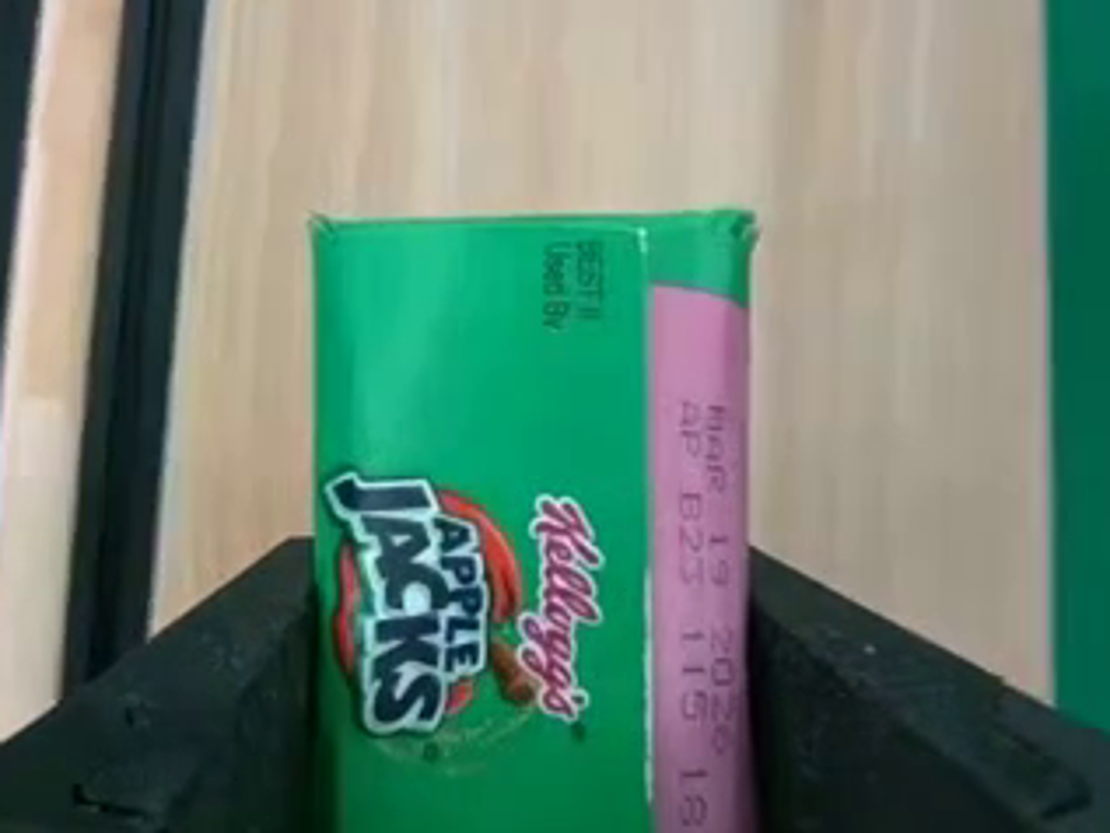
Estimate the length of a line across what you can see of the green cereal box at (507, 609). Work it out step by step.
Physical size ~ 3.1 cm
Endpoints: (323, 609), (744, 609)
Size in the image = 744 - 323 = 421 px
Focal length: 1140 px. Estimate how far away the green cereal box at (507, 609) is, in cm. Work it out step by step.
Distance = focal length * physical size / size in the image = 1140 * 3.1 / 421 = 8.4 cm
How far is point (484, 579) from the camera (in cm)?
8.3
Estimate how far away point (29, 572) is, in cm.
25.9
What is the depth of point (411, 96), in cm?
24.6
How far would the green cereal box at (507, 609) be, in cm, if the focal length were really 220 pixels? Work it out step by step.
Distance = focal length * physical size / size in the image = 220 * 3.1 / 421 = 1.6 cm
